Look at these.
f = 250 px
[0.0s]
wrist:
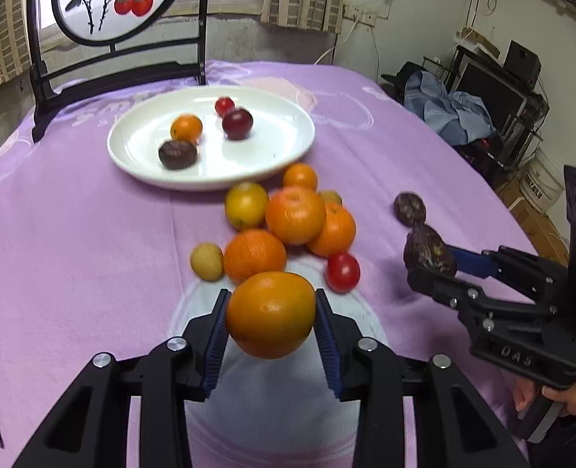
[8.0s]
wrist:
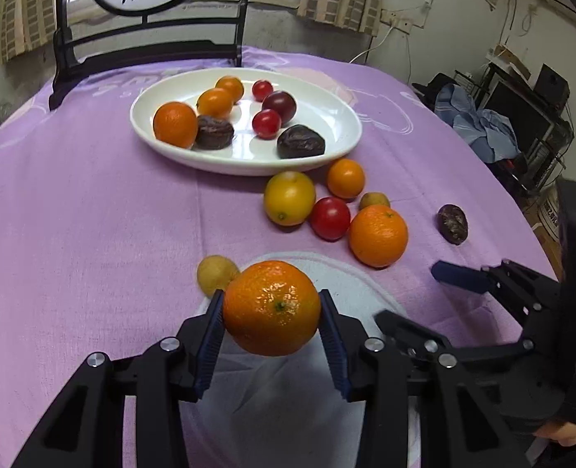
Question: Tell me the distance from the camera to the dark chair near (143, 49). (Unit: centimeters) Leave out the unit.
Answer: 31.1

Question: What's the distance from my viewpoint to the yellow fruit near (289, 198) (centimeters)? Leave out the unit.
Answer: 16.8

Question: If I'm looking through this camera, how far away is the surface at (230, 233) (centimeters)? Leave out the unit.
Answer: 17.6

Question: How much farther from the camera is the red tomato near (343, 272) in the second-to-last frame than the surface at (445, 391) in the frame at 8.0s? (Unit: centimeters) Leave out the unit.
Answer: 13.0

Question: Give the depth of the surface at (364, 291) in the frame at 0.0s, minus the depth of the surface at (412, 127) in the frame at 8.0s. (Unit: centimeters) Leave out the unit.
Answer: -16.6

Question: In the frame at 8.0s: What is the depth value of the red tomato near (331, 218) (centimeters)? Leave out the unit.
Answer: 18.0

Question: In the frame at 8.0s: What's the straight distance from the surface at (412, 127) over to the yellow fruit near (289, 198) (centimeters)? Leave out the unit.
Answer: 32.9

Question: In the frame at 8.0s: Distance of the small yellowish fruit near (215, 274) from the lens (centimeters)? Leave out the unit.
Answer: 13.4

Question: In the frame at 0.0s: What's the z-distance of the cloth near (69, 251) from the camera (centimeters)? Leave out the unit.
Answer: 16.7

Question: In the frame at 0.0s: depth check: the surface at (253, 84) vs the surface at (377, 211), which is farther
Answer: surface at (253, 84)

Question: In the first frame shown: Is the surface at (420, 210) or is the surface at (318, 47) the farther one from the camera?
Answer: surface at (318, 47)

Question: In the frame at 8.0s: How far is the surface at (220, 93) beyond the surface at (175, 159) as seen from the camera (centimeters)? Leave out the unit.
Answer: 5.3

